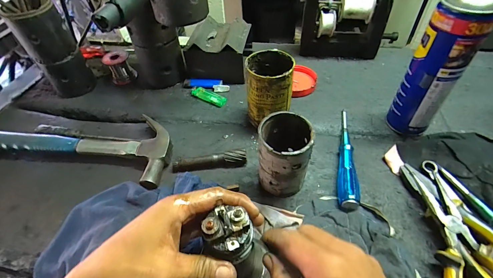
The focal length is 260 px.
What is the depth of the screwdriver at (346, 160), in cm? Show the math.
Edge pixels: (341, 110), (352, 210)
Physical size across the view: about 15.5 cm
Apparent size = sqrt((352 - 341)^2 + (210 - 110)^2) = 101 px
Distance = focal length * physical size / apparent size = 260 * 15.5 / 101 = 39.9 cm
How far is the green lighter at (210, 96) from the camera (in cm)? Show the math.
Edge pixels: (191, 89), (225, 103)
Physical size across the view: about 7.2 cm
Apparent size = sqrt((225 - 191)^2 + (103 - 89)^2) = 37 px
Distance = focal length * physical size / apparent size = 260 * 7.2 / 37 = 50.6 cm
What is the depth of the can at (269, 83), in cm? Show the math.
Edge pixels: (257, 51), (257, 126)
Physical size across the view: about 12.5 cm
Apparent size = 126 - 51 = 75 px
Distance = focal length * physical size / apparent size = 260 * 12.5 / 75 = 43.3 cm
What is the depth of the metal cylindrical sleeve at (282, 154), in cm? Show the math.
Edge pixels: (286, 111), (286, 197)
Physical size across the view: about 11.5 cm
Apparent size = 197 - 111 = 86 px
Distance = focal length * physical size / apparent size = 260 * 11.5 / 86 = 34.8 cm
